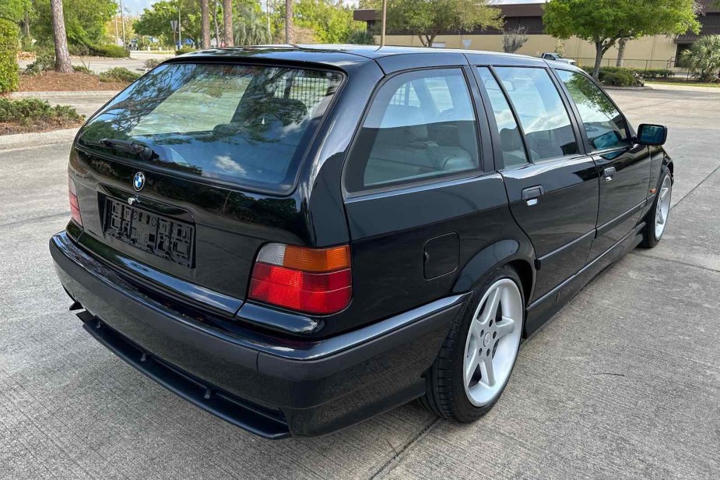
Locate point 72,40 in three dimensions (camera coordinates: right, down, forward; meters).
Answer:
(-21.41, -14.83, 42.94)

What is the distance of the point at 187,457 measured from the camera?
2.38 metres

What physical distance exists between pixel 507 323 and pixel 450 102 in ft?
3.60

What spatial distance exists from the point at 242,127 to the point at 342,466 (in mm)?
1418

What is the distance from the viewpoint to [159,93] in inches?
107

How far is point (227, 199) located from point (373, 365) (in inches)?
30.6

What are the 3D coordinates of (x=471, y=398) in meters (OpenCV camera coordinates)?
(0.50, 0.71, 2.58)

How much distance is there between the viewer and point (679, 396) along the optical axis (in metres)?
2.91

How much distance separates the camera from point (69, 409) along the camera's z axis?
2.65 meters

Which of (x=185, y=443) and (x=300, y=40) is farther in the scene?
(x=300, y=40)

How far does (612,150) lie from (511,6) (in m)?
62.3

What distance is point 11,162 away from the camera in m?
7.81

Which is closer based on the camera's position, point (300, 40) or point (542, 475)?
point (542, 475)

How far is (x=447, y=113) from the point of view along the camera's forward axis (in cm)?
252

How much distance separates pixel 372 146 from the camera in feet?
6.94

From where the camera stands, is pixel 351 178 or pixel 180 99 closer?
pixel 351 178

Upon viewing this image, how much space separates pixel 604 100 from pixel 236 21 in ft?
168

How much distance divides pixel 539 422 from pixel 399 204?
51.9 inches

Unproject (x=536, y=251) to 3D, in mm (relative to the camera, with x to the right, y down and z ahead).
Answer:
(881, 56, 2871)

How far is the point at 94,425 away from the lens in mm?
2543

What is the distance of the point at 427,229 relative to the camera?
2188 millimetres

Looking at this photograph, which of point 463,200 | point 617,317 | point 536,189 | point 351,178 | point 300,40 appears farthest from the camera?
point 300,40

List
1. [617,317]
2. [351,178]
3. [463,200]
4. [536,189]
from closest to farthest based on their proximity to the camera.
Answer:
[351,178] < [463,200] < [536,189] < [617,317]
